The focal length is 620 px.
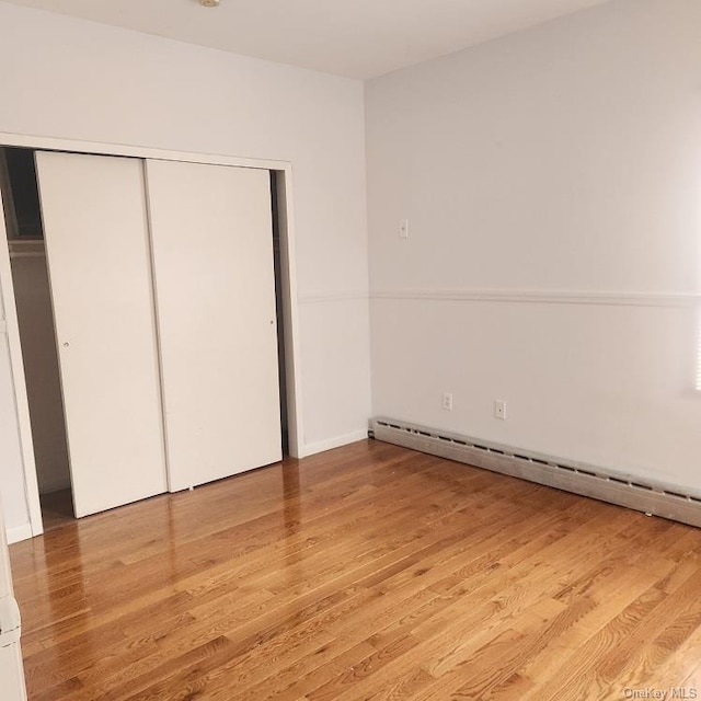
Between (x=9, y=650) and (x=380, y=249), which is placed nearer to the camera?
(x=9, y=650)

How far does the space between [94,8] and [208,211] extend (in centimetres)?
110

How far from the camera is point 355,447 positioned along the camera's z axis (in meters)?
4.28

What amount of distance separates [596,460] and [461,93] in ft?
7.30

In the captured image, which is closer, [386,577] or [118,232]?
[386,577]

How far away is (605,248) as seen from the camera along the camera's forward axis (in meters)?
3.12

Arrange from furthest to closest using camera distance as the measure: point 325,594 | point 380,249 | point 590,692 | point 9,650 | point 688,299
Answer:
point 380,249 > point 688,299 > point 325,594 > point 590,692 > point 9,650

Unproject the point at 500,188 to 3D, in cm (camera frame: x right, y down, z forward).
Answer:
(85, -92, 354)

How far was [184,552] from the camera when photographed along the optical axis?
2.80 metres

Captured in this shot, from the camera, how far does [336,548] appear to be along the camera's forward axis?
2.79 metres

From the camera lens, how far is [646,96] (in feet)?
9.50

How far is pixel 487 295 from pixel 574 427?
90 cm

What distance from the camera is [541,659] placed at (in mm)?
1982

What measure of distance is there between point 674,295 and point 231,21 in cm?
250

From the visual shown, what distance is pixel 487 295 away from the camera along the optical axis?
12.0 feet

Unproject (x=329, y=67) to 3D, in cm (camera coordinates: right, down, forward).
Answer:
(-13, -175, 383)

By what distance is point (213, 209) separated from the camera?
11.6 feet

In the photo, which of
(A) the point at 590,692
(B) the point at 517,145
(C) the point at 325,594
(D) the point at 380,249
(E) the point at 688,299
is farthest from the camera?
(D) the point at 380,249

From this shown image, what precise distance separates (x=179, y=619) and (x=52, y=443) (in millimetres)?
1815

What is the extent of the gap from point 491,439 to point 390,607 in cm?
169

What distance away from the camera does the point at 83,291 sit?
3139 millimetres

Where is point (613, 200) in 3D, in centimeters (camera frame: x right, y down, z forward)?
(130, -74, 306)

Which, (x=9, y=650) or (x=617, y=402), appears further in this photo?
(x=617, y=402)
